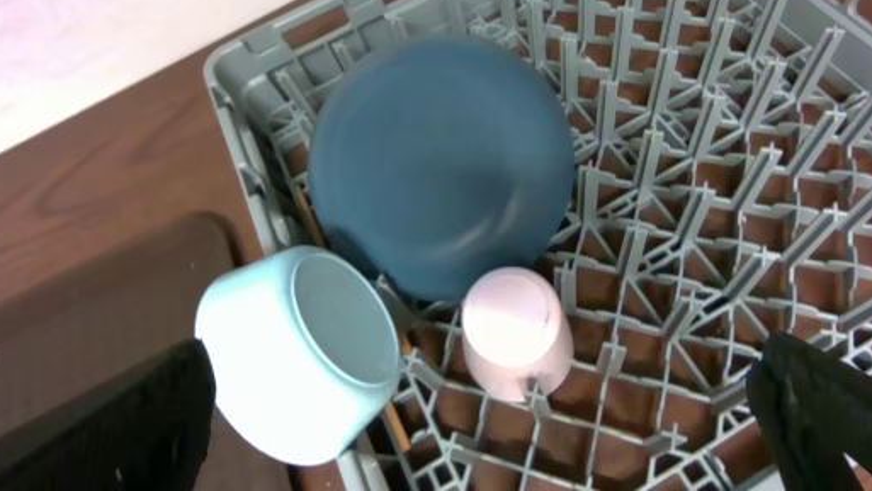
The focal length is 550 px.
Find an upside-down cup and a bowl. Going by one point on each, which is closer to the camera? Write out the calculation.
Upside-down cup: pixel (517, 330), depth ≈ 30.6 cm
Bowl: pixel (301, 355), depth ≈ 25.9 cm
Depths: 25.9 < 30.6
Closer to the camera: bowl
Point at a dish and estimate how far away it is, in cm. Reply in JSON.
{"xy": [442, 165], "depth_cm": 36.0}
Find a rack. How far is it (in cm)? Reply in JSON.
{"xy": [480, 440], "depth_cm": 37.7}
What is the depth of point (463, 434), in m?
0.381
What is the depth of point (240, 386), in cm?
25.5
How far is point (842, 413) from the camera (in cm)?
7.3
